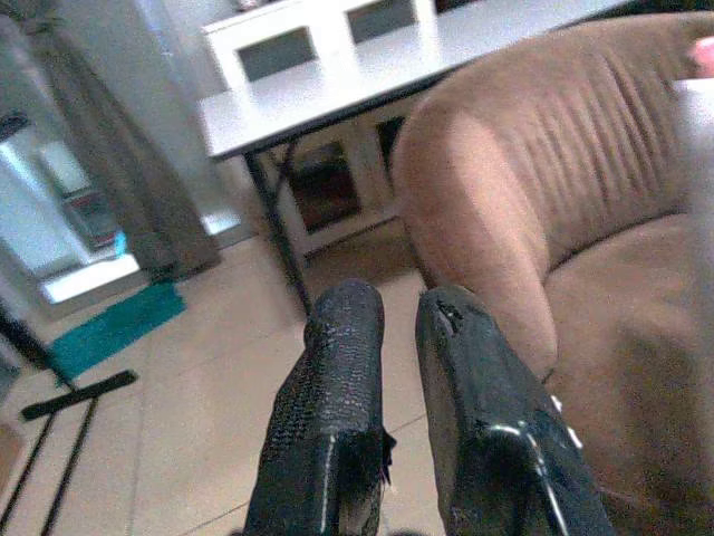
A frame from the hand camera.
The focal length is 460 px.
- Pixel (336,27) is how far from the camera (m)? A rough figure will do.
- It's roughly 1.34 m from the lens.
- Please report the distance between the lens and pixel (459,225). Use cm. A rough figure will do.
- Roughly 58 cm from the viewpoint.
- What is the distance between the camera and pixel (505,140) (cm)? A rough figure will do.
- Close to 72 cm.
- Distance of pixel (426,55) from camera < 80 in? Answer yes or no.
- Yes
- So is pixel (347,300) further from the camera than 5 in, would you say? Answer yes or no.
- No
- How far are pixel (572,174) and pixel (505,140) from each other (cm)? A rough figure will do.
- roughly 15 cm
